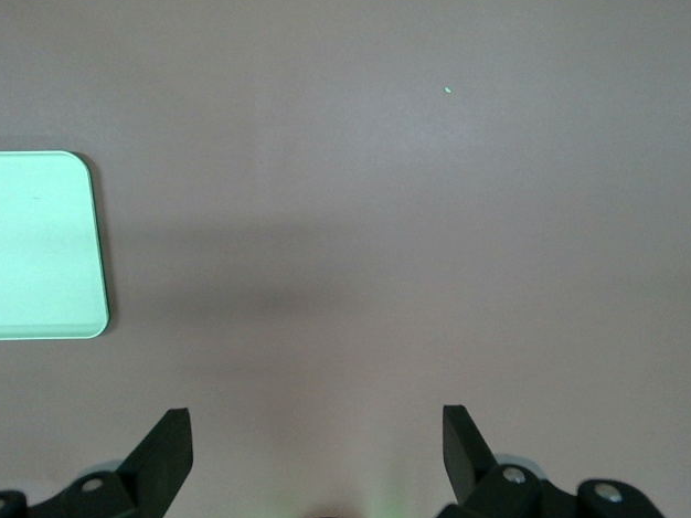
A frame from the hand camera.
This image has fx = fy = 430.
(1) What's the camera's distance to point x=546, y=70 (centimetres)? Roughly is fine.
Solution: 55 centimetres or so.
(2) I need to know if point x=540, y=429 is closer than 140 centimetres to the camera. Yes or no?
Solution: Yes
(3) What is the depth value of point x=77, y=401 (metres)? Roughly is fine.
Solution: About 0.65 metres from the camera.
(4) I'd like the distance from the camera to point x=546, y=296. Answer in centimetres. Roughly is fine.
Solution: Roughly 61 centimetres from the viewpoint.
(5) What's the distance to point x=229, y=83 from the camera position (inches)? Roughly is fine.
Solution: Maybe 22 inches.
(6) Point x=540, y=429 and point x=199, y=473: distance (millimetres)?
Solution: Looks like 545 millimetres.
